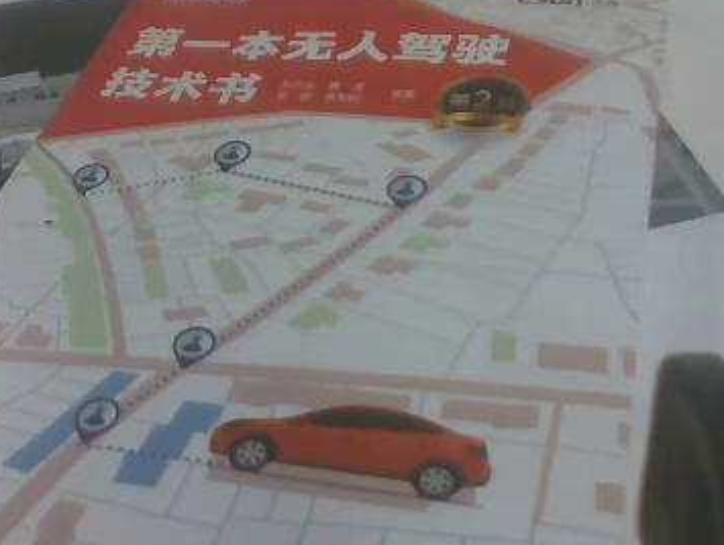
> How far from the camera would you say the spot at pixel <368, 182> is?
Close to 336 millimetres.
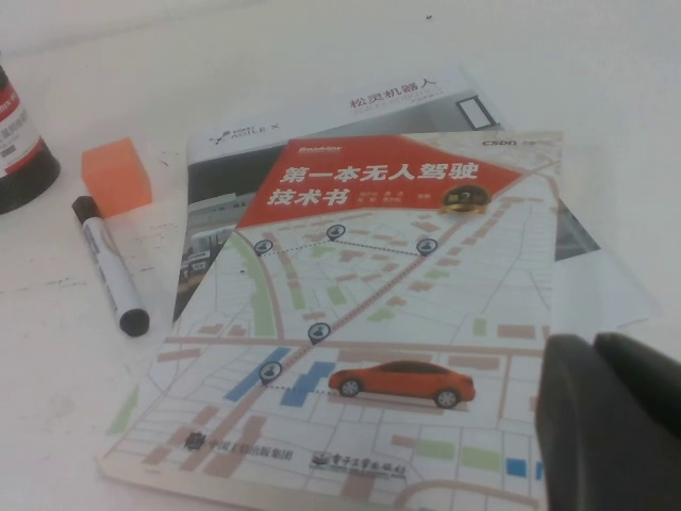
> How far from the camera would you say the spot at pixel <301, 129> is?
Close to 489 millimetres.
